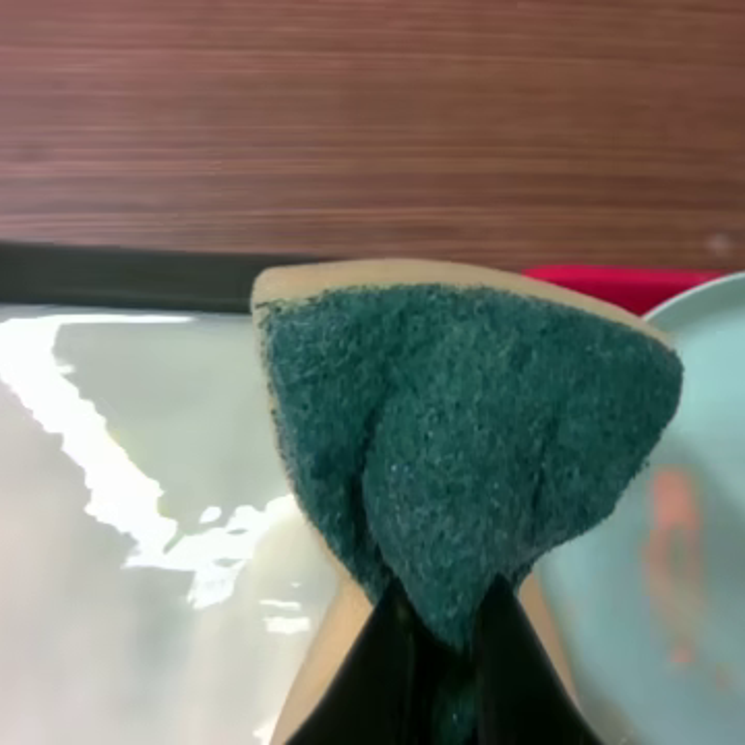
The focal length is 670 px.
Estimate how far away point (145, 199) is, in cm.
24.7
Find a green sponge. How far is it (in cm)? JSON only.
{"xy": [477, 400], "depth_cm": 8.0}
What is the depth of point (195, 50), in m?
0.260
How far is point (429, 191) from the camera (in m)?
0.255
